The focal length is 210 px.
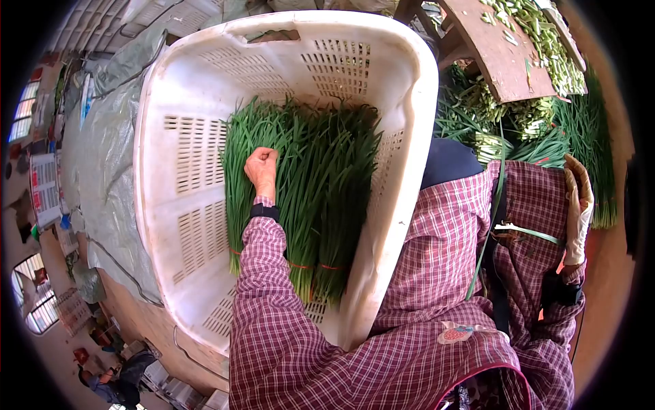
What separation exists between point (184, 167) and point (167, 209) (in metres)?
0.107

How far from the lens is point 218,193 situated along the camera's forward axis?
1.857 feet

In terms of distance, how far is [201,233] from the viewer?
0.506 m

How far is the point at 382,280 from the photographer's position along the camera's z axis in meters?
0.249

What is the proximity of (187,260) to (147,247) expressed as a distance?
0.135 metres

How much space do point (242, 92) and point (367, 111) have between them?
350 millimetres

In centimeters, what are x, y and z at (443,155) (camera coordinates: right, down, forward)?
(13.4, -5.7, 19.8)

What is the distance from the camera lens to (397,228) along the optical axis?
229mm

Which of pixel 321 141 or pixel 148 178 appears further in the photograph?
pixel 321 141

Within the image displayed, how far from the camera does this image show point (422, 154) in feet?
0.677

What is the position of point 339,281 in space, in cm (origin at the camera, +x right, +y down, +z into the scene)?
(4.9, 20.7, 55.7)

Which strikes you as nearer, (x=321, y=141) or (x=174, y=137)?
(x=174, y=137)

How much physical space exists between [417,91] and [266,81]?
1.265 ft

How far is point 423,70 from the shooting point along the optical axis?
178mm

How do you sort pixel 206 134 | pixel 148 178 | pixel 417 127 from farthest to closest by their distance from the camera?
pixel 206 134
pixel 148 178
pixel 417 127

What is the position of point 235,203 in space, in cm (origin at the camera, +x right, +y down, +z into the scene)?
(-24.4, -1.2, 55.5)

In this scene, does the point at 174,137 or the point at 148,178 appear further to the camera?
the point at 174,137

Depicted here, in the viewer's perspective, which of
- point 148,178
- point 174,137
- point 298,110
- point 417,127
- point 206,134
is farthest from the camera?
point 298,110

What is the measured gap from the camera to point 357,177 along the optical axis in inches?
18.76

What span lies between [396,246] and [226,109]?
520 millimetres

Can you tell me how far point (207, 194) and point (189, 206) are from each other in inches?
2.92

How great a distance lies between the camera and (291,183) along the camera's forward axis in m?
0.535

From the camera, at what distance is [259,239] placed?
0.370m
